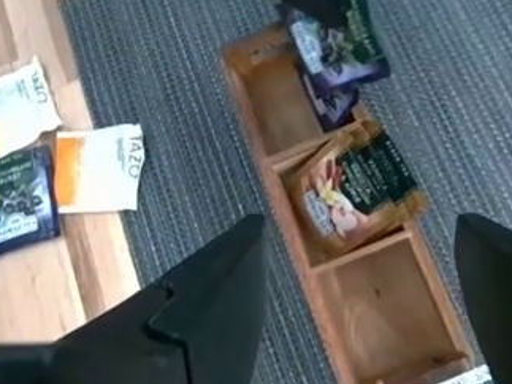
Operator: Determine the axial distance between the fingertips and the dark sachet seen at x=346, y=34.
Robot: About 19.9 centimeters, forward only.
